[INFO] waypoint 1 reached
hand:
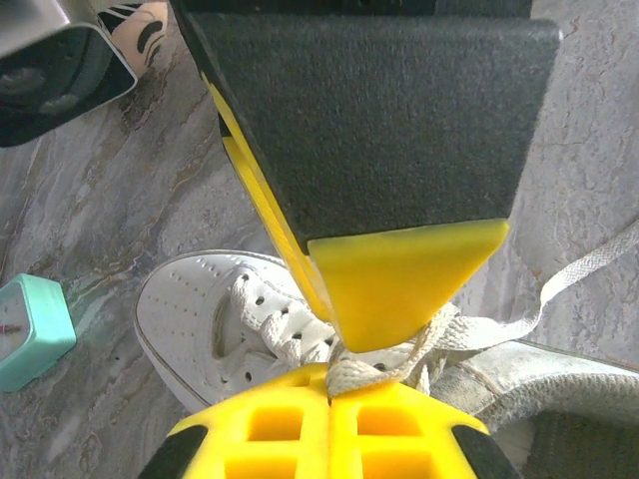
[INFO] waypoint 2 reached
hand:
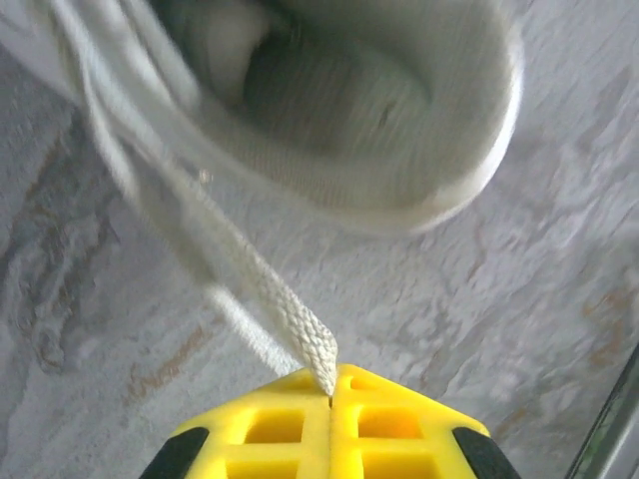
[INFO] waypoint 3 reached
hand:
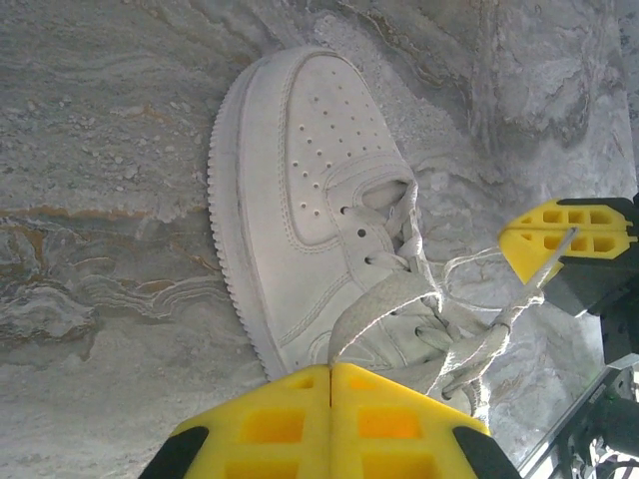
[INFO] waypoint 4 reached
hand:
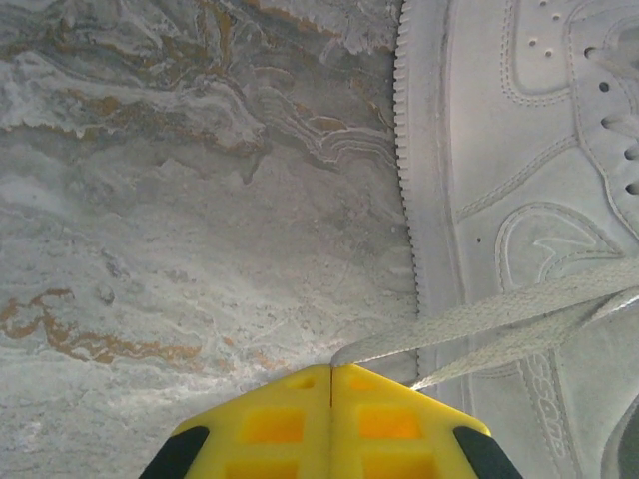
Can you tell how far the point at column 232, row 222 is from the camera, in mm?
149 millimetres from the camera.
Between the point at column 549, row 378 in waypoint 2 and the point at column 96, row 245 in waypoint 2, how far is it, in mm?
That's roughly 244 millimetres.
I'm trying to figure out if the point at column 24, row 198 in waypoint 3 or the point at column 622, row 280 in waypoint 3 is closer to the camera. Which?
The point at column 24, row 198 in waypoint 3 is nearer the lens.
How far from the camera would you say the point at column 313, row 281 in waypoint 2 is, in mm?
It's roughly 196 millimetres from the lens.
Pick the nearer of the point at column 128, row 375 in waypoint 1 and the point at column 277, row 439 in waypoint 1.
The point at column 277, row 439 in waypoint 1 is the nearer one.
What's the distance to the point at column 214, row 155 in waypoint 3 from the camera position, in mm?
199 millimetres.
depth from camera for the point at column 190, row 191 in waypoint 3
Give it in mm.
It's about 202 millimetres away.
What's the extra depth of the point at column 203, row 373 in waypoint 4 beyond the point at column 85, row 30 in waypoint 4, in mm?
Something like 30 millimetres.
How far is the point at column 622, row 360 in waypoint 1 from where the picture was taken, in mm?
Depth: 170 millimetres.
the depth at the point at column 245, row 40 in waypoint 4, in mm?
The depth is 143 millimetres.
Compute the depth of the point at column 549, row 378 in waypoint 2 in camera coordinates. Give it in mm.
I'd estimate 175 millimetres.
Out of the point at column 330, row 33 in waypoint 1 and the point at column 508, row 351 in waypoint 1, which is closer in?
It's the point at column 330, row 33 in waypoint 1.
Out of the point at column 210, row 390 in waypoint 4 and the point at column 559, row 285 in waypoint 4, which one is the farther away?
The farther one is the point at column 210, row 390 in waypoint 4.
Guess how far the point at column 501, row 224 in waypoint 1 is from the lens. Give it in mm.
61 millimetres or so.
